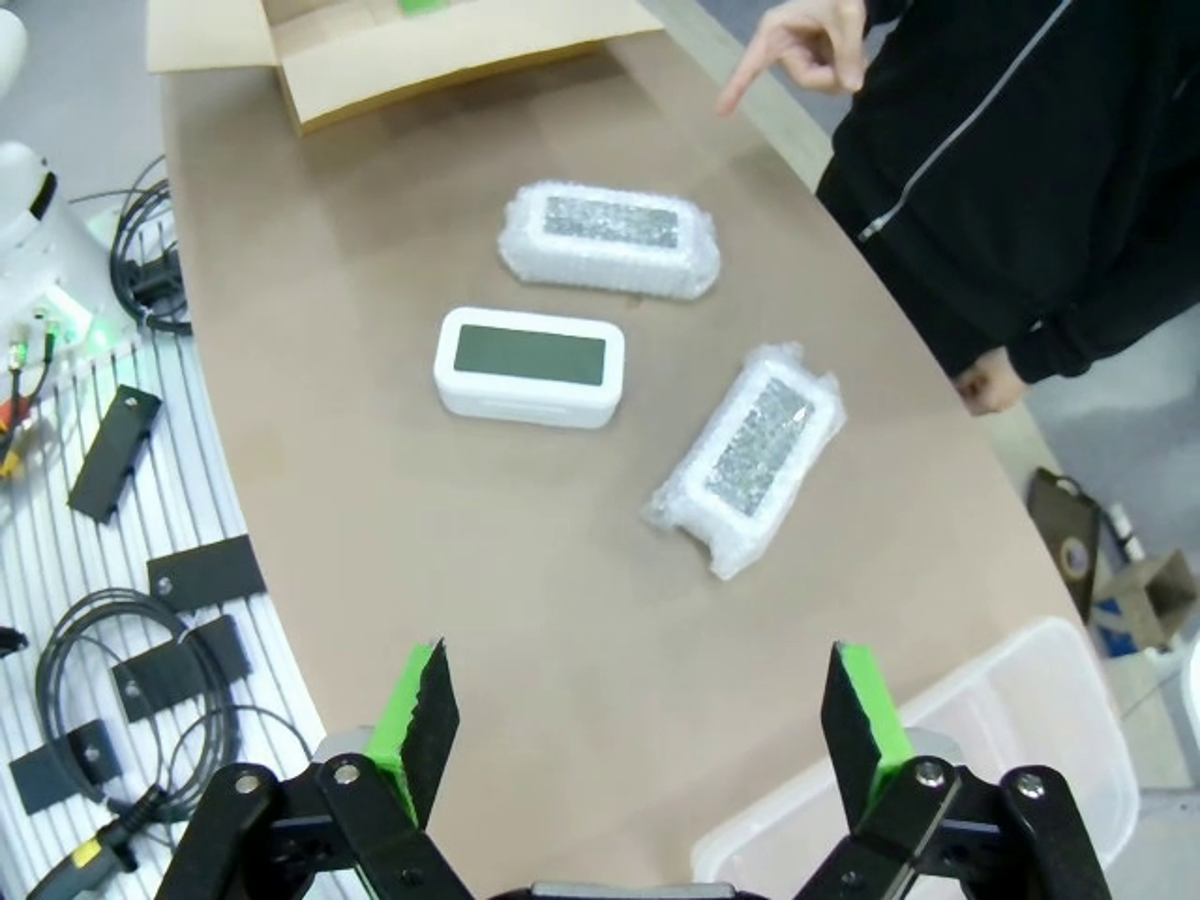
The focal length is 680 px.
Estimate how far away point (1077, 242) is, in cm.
50.2
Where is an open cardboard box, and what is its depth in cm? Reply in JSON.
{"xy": [413, 49], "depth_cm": 50.5}
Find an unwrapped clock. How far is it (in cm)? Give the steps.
Pixel: (531, 368)
Edges: (435, 357), (623, 378)
Size in the image = sqrt((623 - 435)^2 + (378 - 357)^2) = 189 px
Physical size ≈ 13.7 cm
Depth = focal length * physical size / size in the image = 680 * 13.7 / 189 = 49.3 cm
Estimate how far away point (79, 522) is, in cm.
58.0
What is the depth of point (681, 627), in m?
0.474
